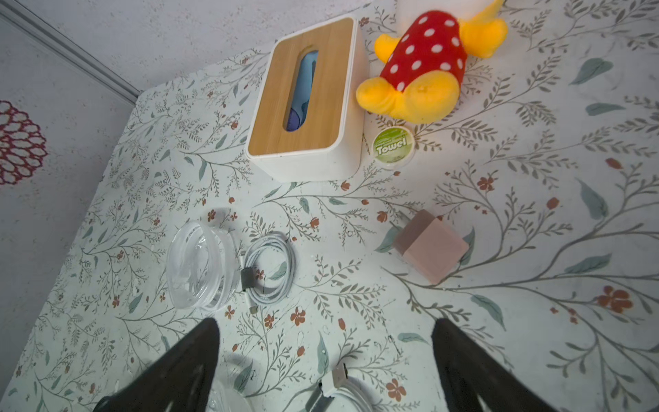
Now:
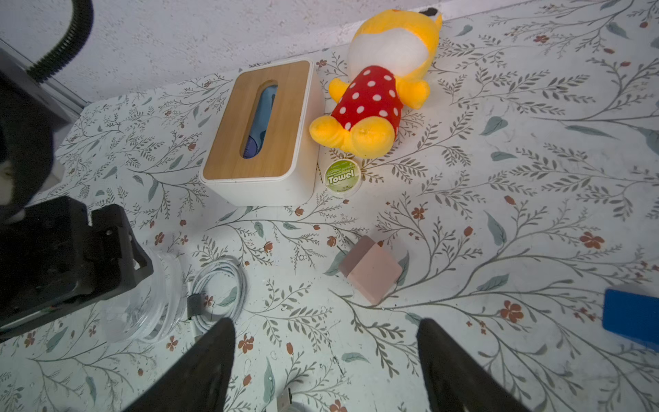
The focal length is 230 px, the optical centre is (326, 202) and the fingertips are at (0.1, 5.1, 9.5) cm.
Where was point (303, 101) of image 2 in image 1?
[347, 64]
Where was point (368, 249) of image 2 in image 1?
[428, 224]
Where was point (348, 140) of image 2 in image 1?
[400, 103]
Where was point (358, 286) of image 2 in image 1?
[415, 264]
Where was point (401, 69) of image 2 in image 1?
[467, 9]
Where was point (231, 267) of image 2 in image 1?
[279, 243]
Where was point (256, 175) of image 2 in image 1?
[301, 148]
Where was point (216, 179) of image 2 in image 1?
[261, 154]
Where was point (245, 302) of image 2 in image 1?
[295, 277]
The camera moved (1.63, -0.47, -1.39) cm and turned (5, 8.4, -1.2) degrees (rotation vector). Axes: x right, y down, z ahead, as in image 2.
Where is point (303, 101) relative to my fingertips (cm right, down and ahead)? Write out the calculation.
Match in image 1: (347, 64)
Lens distortion: small
Without the rotation = (347, 64) rotated by (-5, -8.4, 1.2) degrees = (316, 91)
Parallax in x = 316 - 303 = 13 px
Pixels from centre = 316 - 326 = -10 px
Depth = (focal length * move right - pixels from centre * move ahead) / parallax = (230 * 1.63 - (-10) * (-1.39)) / 13 = (374.9 - 13.9) / 13 = 361 / 13 = 27.8 cm
Right of the camera ≈ -2.8 cm
Down from the camera ≈ -11.3 cm
From the fingertips = (right, down, depth) - fingertips = (-2.8, -11.3, 27.8) - (0.1, 5.1, 9.5) = (-2.9, -16.4, 18.3) cm
If I closed now, would that point be between the fingertips? no
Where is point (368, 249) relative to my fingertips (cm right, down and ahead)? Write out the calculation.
Match in image 1: (428, 224)
Lens distortion: small
Without the rotation = (428, 224) rotated by (-5, -8.4, 1.2) degrees = (390, 245)
Parallax in x = 390 - 368 = 22 px
Pixels from centre = 390 - 326 = 64 px
Depth = (focal length * move right - pixels from centre * move ahead) / parallax = (230 * 1.63 - 64 * (-1.39)) / 22 = (374.9 - (-88.96)) / 22 = 463.86 / 22 = 21.1 cm
Right of the camera ≈ 3.9 cm
Down from the camera ≈ 4.0 cm
From the fingertips = (right, down, depth) - fingertips = (3.9, 4.0, 21.1) - (0.1, 5.1, 9.5) = (3.8, -1.1, 11.6) cm
If I closed now, would that point be between the fingertips? no
